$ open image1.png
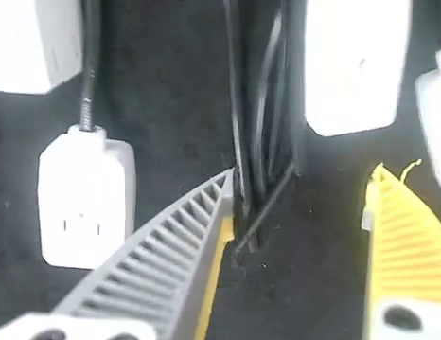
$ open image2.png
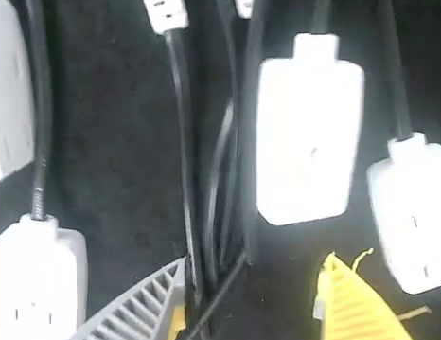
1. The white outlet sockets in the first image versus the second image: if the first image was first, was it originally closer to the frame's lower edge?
no
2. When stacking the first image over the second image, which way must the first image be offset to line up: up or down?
down
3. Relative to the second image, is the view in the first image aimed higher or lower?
lower
